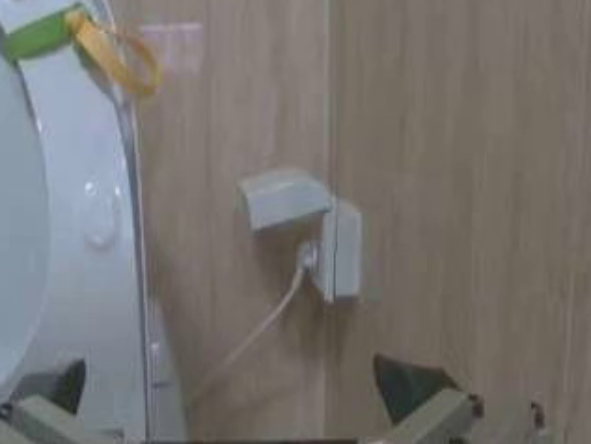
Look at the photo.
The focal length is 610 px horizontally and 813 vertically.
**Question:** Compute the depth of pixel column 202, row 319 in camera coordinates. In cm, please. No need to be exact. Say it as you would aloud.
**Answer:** Ninety-four centimetres.

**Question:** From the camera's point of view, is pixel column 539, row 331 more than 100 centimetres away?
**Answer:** No.

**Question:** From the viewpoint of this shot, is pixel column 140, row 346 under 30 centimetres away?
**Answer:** No.

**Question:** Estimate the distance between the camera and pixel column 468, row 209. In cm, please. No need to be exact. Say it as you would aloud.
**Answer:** Fifty-seven centimetres.

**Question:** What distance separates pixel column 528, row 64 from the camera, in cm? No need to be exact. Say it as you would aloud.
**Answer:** Forty-eight centimetres.

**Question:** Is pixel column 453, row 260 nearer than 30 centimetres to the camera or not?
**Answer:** No.

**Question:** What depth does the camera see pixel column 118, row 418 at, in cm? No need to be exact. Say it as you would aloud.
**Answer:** Fifty-five centimetres.

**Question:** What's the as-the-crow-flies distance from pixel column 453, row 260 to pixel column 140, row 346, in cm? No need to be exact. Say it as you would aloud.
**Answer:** Thirty centimetres.

